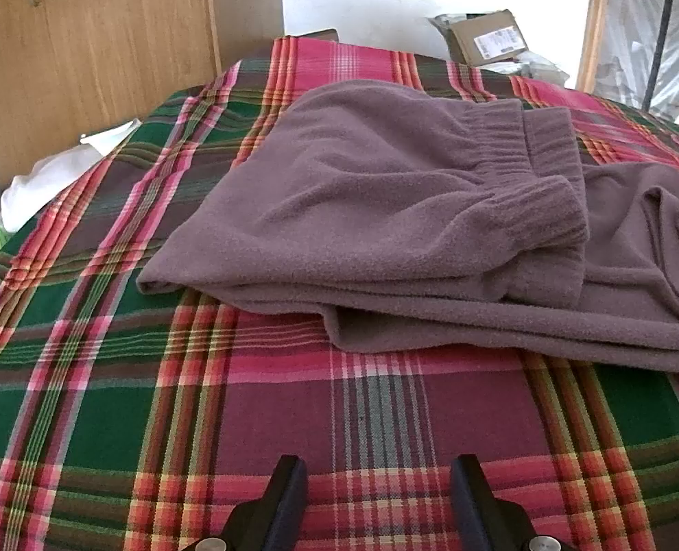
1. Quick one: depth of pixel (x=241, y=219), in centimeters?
Seen from the camera, pixel (x=241, y=219) lies at a depth of 18.0 centimeters.
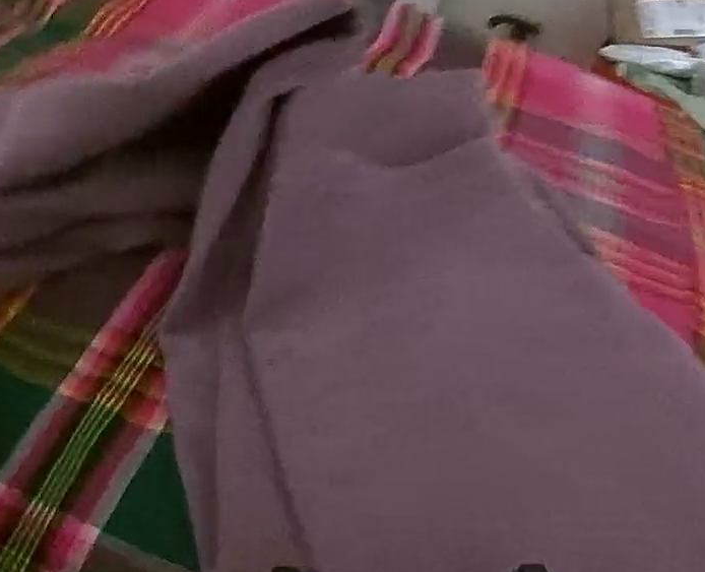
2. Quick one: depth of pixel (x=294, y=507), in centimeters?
Seen from the camera, pixel (x=294, y=507) lies at a depth of 14.7 centimeters.
